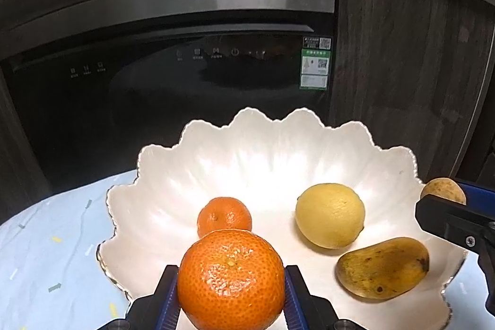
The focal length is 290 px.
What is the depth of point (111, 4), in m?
0.327
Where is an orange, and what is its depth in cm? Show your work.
Pixel: (230, 281)
Edges: (177, 285), (284, 285)
Apparent size = 284 - 177 = 107 px
Real size ≈ 3.9 cm
Distance = focal length × real size / apparent size = 290 × 3.9 / 107 = 10.6 cm
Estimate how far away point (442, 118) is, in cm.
41.7
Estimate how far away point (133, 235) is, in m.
0.218
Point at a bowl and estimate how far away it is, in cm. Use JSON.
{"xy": [262, 161], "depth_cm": 31.2}
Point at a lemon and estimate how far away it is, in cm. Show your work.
Pixel: (330, 212)
Edges: (330, 183), (330, 248)
Apparent size = 248 - 183 = 65 px
Real size ≈ 5.3 cm
Distance = focal length × real size / apparent size = 290 × 5.3 / 65 = 23.6 cm
